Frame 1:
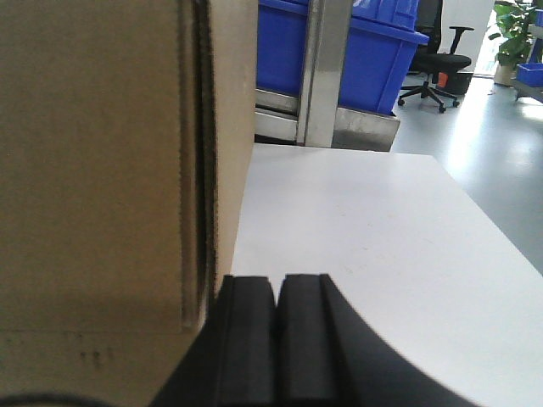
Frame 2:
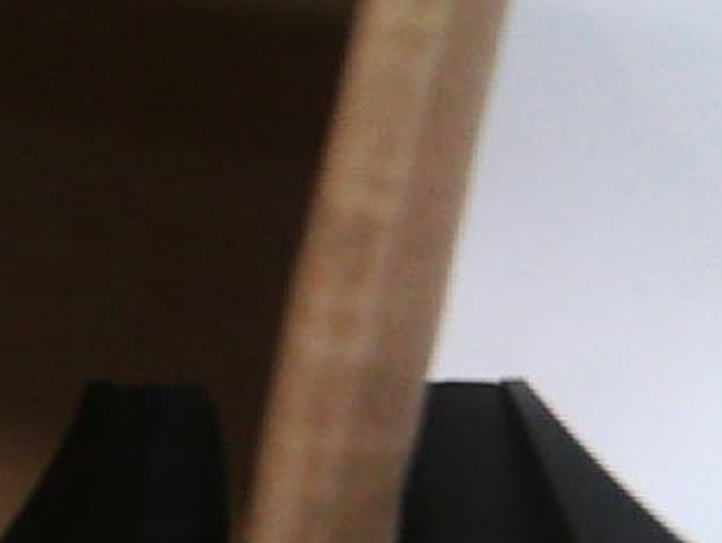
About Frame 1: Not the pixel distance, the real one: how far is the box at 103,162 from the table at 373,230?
Around 41.7 cm, point to point.
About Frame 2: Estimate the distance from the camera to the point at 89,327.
About 31.1 cm from the camera.
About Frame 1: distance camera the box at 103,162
About 13.6 cm.
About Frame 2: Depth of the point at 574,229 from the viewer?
About 34.8 cm from the camera.
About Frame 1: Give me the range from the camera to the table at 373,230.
Depth: 50.8 cm.
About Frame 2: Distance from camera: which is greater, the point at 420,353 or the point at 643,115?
My answer is the point at 643,115.
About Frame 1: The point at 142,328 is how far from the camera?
Roughly 17.2 cm from the viewpoint.
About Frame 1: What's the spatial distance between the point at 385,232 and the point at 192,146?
Approximately 40.7 cm.
